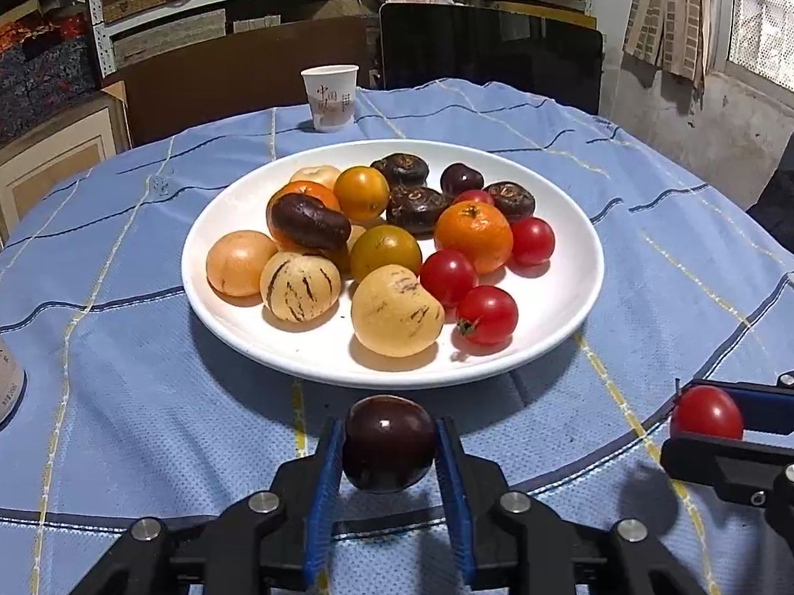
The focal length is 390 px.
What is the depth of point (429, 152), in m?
0.309
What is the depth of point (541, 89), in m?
1.243
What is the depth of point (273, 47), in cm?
96.3
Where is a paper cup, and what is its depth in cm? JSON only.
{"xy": [329, 98], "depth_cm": 41.3}
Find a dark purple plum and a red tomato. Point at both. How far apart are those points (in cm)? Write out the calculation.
Dark purple plum: at (389, 451), depth: about 10.4 cm
Red tomato: at (707, 413), depth: about 9.5 cm
Gap across the image: about 10.5 cm
Depth gap = 10.4 - 9.5 = 0.9 cm
Total distance = sqrt(gap across the image^2 + depth gap^2) = sqrt(10.5^2 + 0.9^2) = 10.5 cm
